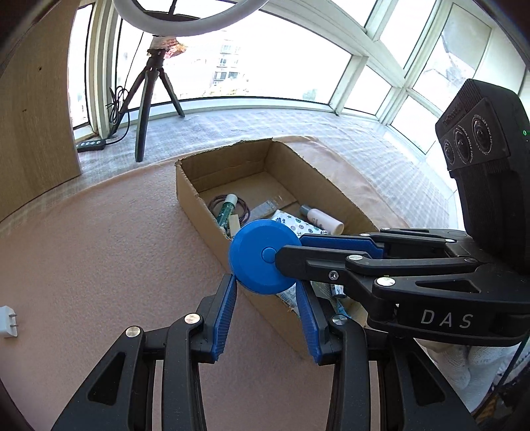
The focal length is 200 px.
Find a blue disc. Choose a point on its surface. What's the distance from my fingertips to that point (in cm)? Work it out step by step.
Where the fingertips would meet: pixel (265, 279), depth ≈ 13.1 cm
Blue disc: pixel (254, 246), depth ≈ 12.4 cm
Forward = object depth − fingertip depth = 12.4 − 13.1 = -0.7 cm
Right of the fingertips ≈ -0.7 cm
Down from the fingertips ≈ -2.3 cm
Total distance = √(forward² + right² + down²) = √((-0.7)² + (-0.7)² + (-2.3)²) = 2.5 cm
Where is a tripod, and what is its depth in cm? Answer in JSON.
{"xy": [153, 69], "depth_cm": 22.4}
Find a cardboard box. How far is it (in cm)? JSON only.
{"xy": [258, 171], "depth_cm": 32.9}
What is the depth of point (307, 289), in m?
0.103
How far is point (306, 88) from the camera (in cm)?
64.4
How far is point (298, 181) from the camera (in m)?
0.302
